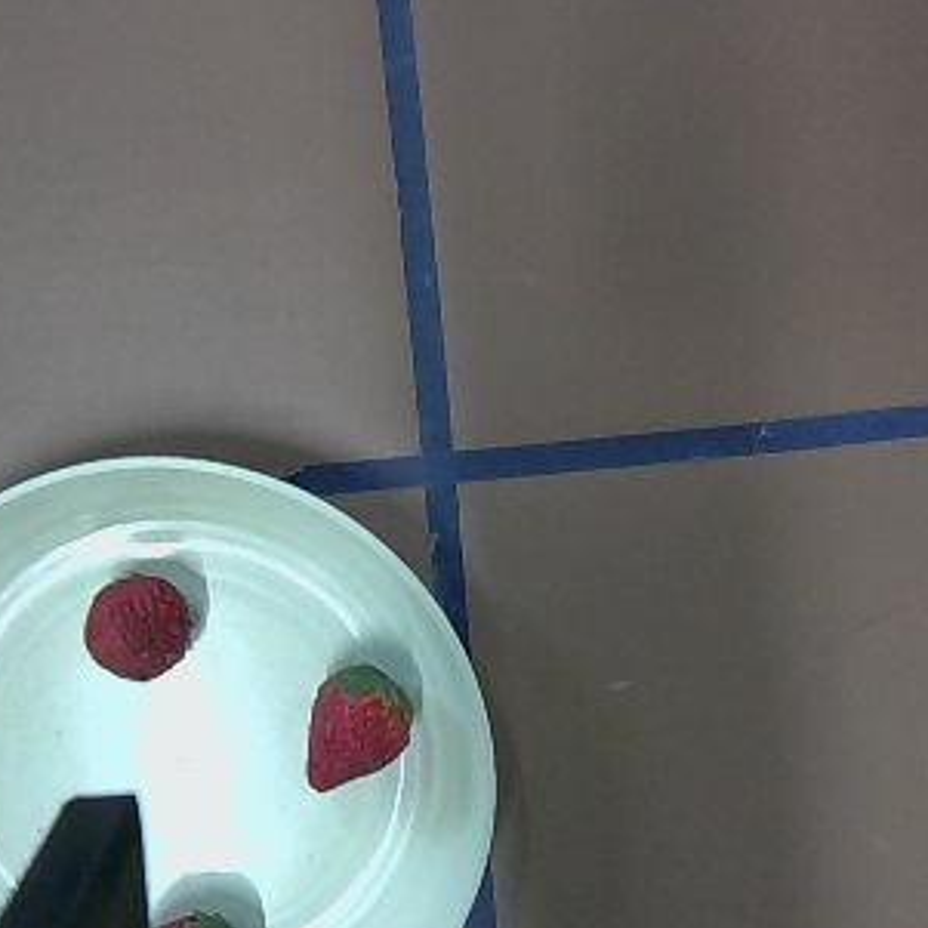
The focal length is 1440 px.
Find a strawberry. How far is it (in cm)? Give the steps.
Pixel: (362, 713)
Endpoints: (360, 664), (360, 775)
Span in pixels = 775 - 664 = 111 px
True span: about 3.2 cm
Distance = focal length * true span / span in pixels = 1440 * 3.2 / 111 = 41.5 cm
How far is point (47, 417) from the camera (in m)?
0.44
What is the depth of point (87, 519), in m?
0.43
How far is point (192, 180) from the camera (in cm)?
42.6
